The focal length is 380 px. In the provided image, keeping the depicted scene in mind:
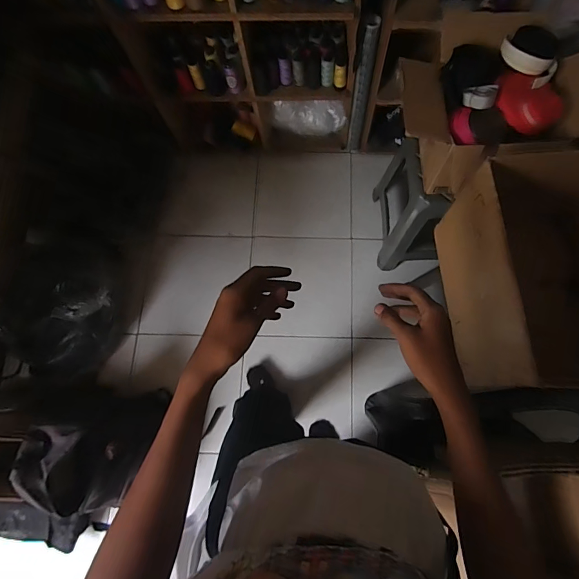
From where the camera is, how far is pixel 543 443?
3.252ft

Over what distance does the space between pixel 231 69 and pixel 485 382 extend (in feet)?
3.854

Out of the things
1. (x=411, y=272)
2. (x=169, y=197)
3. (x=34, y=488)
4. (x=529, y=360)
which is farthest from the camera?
(x=169, y=197)

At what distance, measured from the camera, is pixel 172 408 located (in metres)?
0.389

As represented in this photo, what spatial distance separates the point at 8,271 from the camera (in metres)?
1.175

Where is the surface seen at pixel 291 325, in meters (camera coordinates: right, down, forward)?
(0.011, 0.129, 1.431)

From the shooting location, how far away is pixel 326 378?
1.399 metres

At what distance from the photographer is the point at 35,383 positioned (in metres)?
1.310

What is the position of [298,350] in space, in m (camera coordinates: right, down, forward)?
(0.037, 0.220, 1.418)

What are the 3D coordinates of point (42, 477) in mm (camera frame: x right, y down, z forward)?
(-633, 483, 1081)

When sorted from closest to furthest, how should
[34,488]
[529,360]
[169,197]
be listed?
[529,360]
[34,488]
[169,197]

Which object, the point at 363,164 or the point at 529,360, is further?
the point at 363,164

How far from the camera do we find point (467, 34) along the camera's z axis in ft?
2.644

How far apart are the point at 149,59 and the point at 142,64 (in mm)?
24

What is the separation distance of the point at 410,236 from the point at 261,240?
614 millimetres

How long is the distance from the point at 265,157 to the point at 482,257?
105.3cm

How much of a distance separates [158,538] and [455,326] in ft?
2.545

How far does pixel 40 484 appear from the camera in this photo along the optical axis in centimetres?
108.3

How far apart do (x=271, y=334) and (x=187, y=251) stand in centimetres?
47.3

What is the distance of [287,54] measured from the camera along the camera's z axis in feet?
3.861

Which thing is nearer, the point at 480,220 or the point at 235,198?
the point at 480,220

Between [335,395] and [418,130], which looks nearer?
[418,130]

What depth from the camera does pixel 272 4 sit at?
991mm
